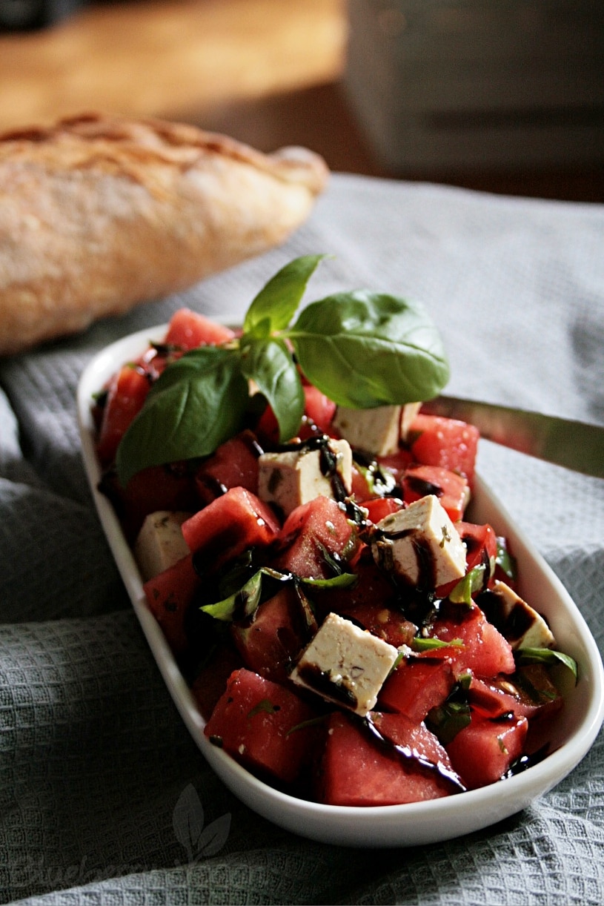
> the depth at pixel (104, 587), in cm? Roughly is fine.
43
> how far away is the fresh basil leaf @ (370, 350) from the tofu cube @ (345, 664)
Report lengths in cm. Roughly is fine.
10
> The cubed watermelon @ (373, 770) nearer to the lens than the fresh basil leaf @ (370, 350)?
yes
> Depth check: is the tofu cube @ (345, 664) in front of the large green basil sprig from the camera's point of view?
yes
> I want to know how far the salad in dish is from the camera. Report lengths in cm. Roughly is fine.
36
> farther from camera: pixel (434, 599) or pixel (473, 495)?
pixel (473, 495)
